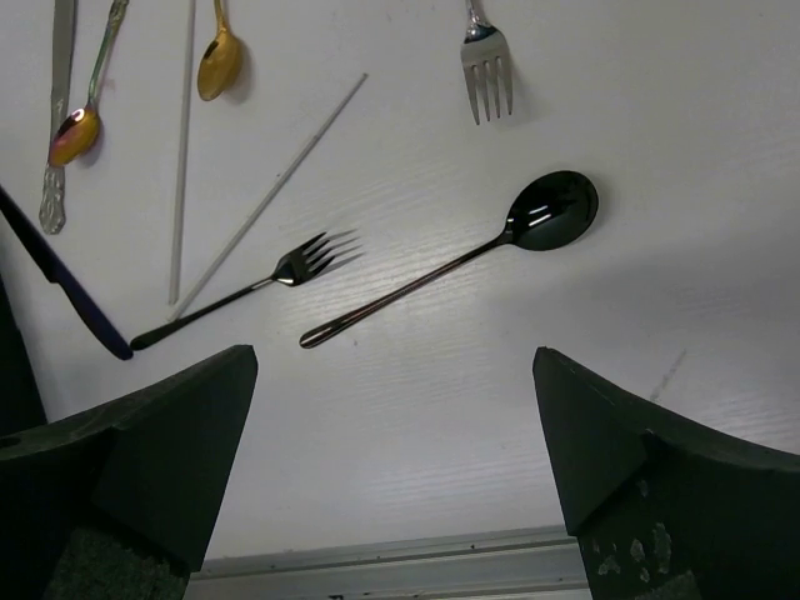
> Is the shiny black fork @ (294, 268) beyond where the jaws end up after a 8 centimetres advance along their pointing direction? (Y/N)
Y.
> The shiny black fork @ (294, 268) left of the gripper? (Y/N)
Y.
